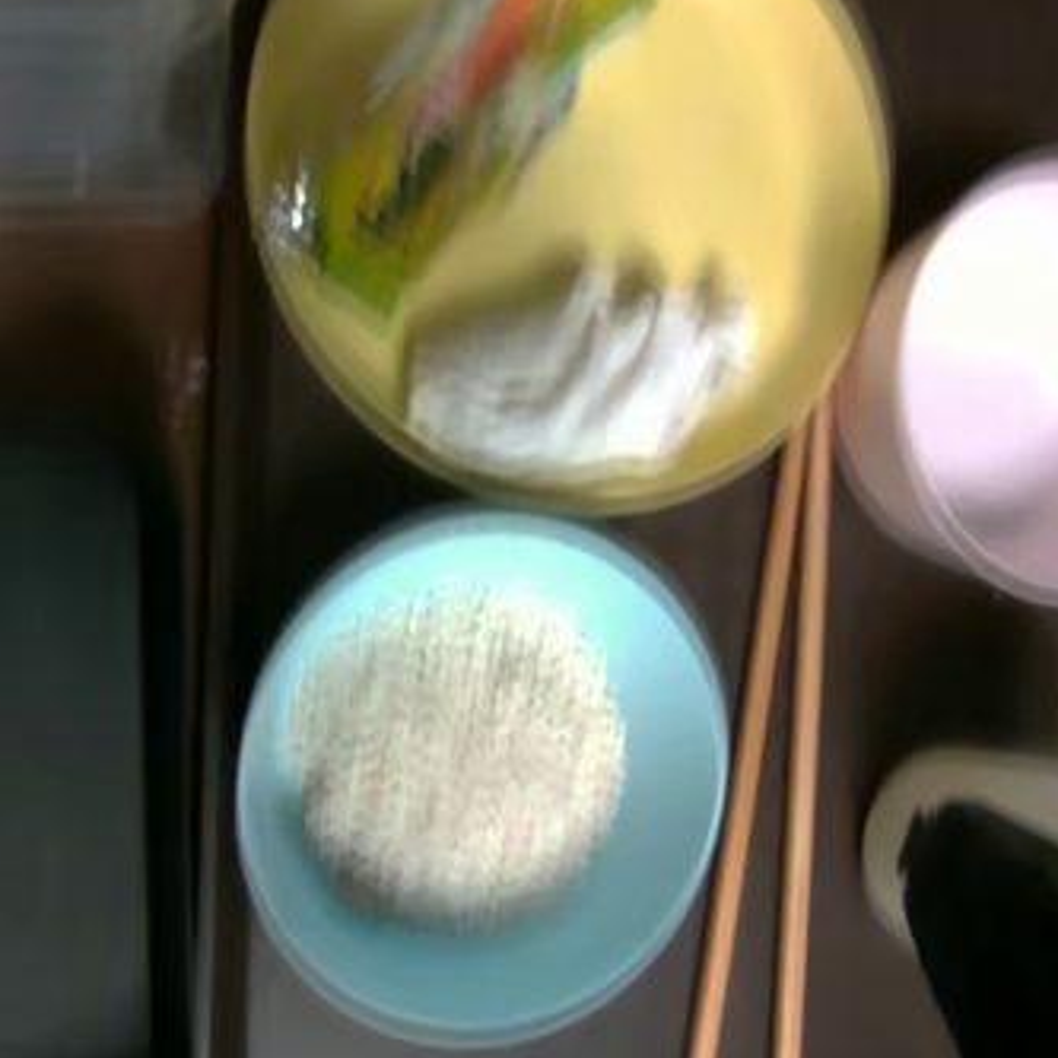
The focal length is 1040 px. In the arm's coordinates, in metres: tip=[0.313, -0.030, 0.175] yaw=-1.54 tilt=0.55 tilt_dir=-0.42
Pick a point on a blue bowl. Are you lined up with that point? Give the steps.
Blue bowl: at (449, 989)
Where the gripper would land: (224, 644)
Offset right in the image ≈ 0.055 m
Offset up in the image ≈ -0.086 m
Image right, in the arm's axes = (cos(yaw), sin(yaw)) = (cos(-1.54), sin(-1.54)) = (0.031, -1.000)
Image up, in the arm's axes = (-sin(yaw), cos(yaw)) = (1.000, 0.031)
Move = offset right × image right + offset up × image up = 0.055 × (0.031, -1.000) + (-0.086) × (1.000, 0.031) = (-0.084, -0.058) m
New position = tip + move = (0.313, -0.030) + (-0.084, -0.058) = (0.229, -0.088) m
Length of the move = √((-0.084)² + (-0.058)²) = 0.102 m
Lined up (within 0.02 m)? 0.102 ≥ 0.02, so no
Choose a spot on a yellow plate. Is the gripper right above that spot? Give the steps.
Yellow plate: at (716, 160)
Where the gripper would land: (224, 644)
Offset right in the image ≈ 0.141 m
Offset up in the image ≈ 0.143 m
Image right, in the arm's axes = (cos(yaw), sin(yaw)) = (cos(-1.54), sin(-1.54)) = (0.031, -1.000)
Image up, in the arm's axes = (-sin(yaw), cos(yaw)) = (1.000, 0.031)
Move = offset right × image right + offset up × image up = 0.141 × (0.031, -1.000) + 0.143 × (1.000, 0.031) = (0.147, -0.137) m
New position = tip + move = (0.313, -0.030) + (0.147, -0.137) = (0.460, -0.167) m
Length of the move = √(0.147² + (-0.137)²) = 0.201 m
Lined up (within 0.02 m)? 0.201 ≥ 0.02, so no
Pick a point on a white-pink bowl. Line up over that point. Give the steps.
White-pink bowl: at (1043, 395)
Where the gripper would land: (224, 644)
Offset right in the image ≈ 0.258 m
Offset up in the image ≈ 0.077 m
Image right, in the arm's axes = (cos(yaw), sin(yaw)) = (cos(-1.54), sin(-1.54)) = (0.031, -1.000)
Image up, in the arm's axes = (-sin(yaw), cos(yaw)) = (1.000, 0.031)
Move = offset right × image right + offset up × image up = 0.258 × (0.031, -1.000) + 0.077 × (1.000, 0.031) = (0.085, -0.256) m
New position = tip + move = (0.313, -0.030) + (0.085, -0.256) = (0.398, -0.286) m
Length of the move = √(0.085² + (-0.256)²) = 0.270 m
Lined up already (within 0.02 m)? 0.270 ≥ 0.02, so no
